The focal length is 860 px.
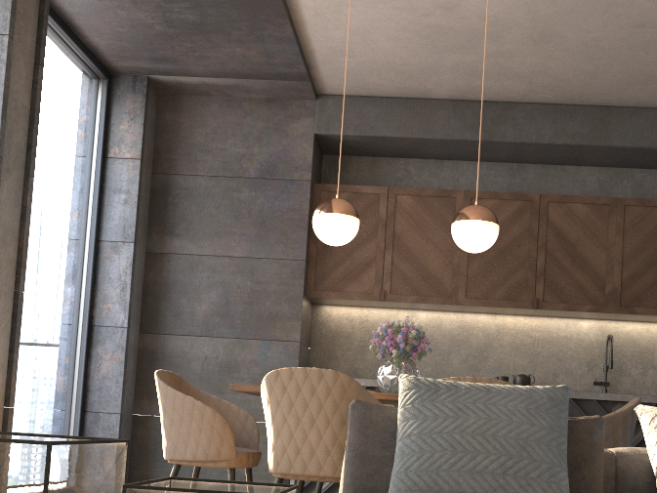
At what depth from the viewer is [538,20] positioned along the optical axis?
207 inches

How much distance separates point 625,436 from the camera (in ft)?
12.4

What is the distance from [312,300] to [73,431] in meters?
1.96

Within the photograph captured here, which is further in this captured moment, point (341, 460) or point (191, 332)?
point (191, 332)

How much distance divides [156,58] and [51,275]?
165 cm

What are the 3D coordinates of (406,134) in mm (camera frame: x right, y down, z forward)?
(579, -816, 6514)

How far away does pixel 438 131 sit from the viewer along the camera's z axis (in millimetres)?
6490

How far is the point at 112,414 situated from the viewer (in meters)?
5.98

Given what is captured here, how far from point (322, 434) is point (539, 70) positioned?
3474mm

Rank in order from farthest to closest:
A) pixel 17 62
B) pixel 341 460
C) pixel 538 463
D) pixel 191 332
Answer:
1. pixel 191 332
2. pixel 17 62
3. pixel 341 460
4. pixel 538 463

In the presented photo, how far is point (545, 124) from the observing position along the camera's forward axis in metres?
6.41

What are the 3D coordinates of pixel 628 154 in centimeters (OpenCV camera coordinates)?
(223, -68, 646)

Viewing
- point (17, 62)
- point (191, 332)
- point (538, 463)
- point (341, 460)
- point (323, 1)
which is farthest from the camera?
point (191, 332)

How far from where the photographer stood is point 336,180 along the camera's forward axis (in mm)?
7008

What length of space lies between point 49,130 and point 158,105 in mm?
1301

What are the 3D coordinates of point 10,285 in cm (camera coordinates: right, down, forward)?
(-162, 21, 454)

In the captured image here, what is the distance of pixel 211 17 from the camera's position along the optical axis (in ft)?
18.0

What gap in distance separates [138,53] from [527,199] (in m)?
2.91

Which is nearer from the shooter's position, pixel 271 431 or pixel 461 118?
pixel 271 431

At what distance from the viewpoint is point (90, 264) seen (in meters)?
6.17

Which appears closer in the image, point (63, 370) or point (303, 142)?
point (63, 370)

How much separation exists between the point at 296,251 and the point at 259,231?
31 cm

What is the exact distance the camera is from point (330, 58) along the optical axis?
19.8ft
